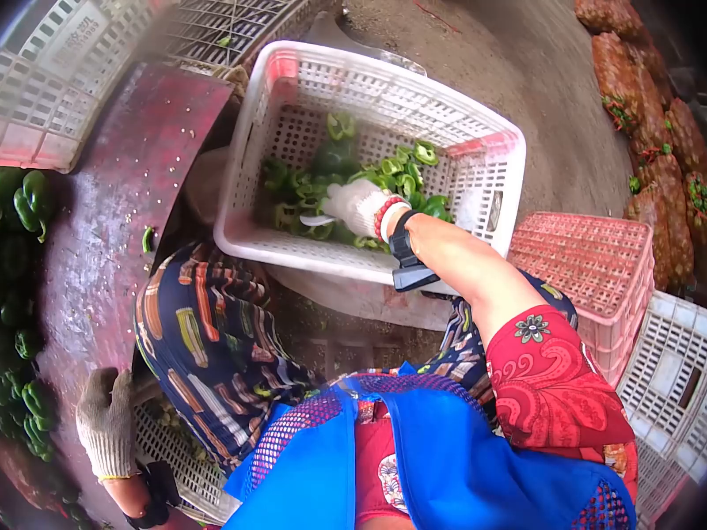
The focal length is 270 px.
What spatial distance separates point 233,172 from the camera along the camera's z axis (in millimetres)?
354

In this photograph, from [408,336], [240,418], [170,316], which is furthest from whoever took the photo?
[408,336]

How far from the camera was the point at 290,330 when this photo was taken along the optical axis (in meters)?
0.702

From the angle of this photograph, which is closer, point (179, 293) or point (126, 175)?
point (179, 293)

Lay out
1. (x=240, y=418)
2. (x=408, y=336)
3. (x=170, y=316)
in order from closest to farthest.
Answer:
(x=170, y=316) < (x=240, y=418) < (x=408, y=336)

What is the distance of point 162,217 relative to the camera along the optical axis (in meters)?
0.282

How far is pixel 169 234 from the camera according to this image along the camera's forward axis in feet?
1.850

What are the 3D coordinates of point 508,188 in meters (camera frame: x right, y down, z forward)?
(0.313, -0.158, 0.470)

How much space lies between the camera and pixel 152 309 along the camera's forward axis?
203mm

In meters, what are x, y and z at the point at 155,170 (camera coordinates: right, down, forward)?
(-0.253, -0.128, 0.269)

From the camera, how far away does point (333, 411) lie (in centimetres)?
22.3

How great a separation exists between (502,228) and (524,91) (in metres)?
0.741

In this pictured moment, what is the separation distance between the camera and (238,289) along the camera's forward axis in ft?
1.063

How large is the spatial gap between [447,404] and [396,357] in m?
0.613

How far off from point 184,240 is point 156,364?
0.434 metres

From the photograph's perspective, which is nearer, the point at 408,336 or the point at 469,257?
the point at 469,257

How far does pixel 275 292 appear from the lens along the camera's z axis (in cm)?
68.3

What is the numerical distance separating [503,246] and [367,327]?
0.426 meters

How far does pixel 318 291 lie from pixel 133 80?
62.4 cm

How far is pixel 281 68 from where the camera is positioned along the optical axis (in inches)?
15.15

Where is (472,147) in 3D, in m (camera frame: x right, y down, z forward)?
(0.293, -0.291, 0.579)

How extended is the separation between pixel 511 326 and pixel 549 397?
8.0 centimetres
